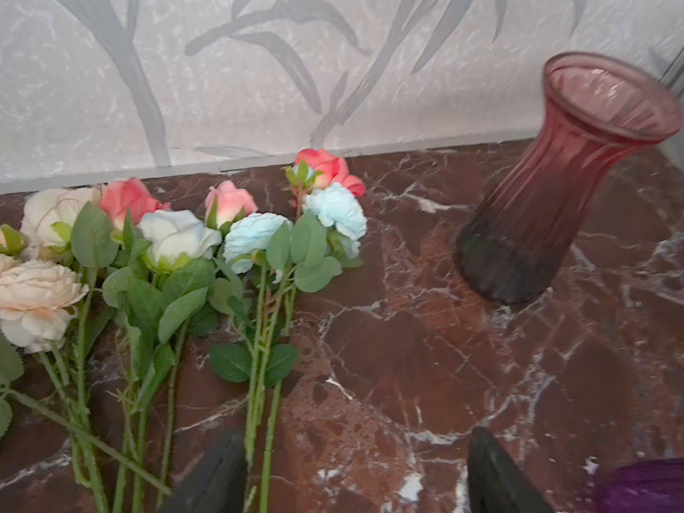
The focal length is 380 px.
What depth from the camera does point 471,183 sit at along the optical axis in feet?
1.690

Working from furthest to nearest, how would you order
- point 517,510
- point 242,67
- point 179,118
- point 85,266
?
point 179,118 > point 242,67 > point 85,266 > point 517,510

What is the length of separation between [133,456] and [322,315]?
182 mm

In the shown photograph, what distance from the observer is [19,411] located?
32.2cm

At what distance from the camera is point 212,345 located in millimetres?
348

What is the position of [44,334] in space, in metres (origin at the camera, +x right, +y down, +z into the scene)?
(-0.236, 0.057, 0.318)

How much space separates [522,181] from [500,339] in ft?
0.501

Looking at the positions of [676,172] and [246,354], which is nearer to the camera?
[246,354]

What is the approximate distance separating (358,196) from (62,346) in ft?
1.043

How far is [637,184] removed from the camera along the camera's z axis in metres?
0.544

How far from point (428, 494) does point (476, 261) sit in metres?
0.201

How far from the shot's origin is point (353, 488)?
30.8 centimetres

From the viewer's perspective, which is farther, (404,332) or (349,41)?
(349,41)

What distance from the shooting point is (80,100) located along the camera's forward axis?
0.426 m

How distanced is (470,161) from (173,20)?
0.403 meters

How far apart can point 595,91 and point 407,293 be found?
24.0 centimetres

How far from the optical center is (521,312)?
1.336 ft

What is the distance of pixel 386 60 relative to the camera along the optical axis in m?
0.478

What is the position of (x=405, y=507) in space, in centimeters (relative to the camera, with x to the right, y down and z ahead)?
(5.0, 17.9, 30.3)

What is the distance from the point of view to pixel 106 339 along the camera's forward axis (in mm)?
358

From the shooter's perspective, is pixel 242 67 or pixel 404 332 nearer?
pixel 404 332

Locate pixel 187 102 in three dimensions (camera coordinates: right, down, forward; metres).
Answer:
(-0.184, -0.174, 0.457)

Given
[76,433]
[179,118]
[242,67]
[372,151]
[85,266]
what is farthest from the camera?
[372,151]
